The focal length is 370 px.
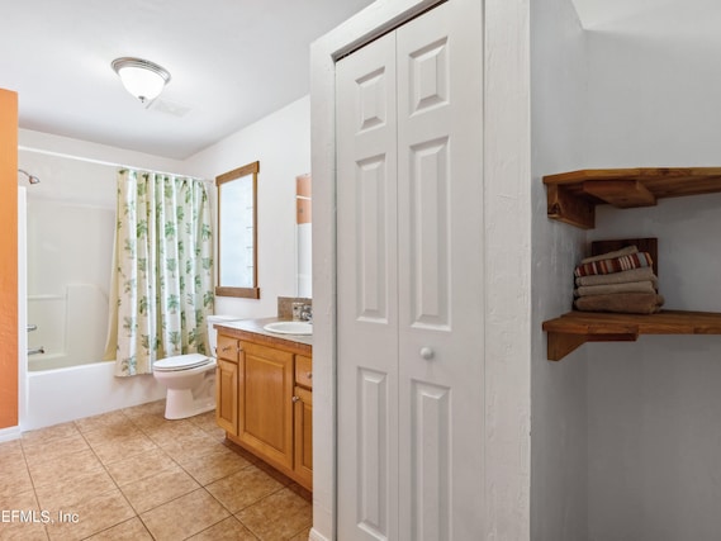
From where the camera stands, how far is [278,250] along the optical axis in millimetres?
3033

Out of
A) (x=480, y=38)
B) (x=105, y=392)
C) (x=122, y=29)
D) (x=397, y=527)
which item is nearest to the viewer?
(x=480, y=38)

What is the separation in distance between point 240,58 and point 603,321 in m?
2.33

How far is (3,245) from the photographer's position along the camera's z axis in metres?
2.49

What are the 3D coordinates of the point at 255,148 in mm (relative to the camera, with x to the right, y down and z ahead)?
(-922, -1060, 3205)

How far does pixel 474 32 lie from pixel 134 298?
3.27 meters

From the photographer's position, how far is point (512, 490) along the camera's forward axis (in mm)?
1034

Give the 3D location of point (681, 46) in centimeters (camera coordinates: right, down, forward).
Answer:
(104, -73, 126)

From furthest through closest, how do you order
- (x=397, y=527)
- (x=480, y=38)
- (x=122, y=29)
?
(x=122, y=29), (x=397, y=527), (x=480, y=38)

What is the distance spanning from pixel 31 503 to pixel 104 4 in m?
2.57

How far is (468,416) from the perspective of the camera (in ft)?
3.68

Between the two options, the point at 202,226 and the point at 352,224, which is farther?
the point at 202,226

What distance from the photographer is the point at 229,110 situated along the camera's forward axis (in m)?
2.96

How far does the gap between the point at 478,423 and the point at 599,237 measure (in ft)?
2.80

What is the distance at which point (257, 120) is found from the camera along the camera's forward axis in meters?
3.16

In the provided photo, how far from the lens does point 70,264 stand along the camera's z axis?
141 inches

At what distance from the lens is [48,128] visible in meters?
3.19

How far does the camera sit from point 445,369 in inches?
46.1

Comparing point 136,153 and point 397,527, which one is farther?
point 136,153

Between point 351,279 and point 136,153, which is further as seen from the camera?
point 136,153

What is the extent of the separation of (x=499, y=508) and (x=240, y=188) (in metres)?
3.22

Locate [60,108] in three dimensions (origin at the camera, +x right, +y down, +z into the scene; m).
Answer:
(-2.35, -1.27, 2.81)

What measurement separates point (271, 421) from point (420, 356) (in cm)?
128
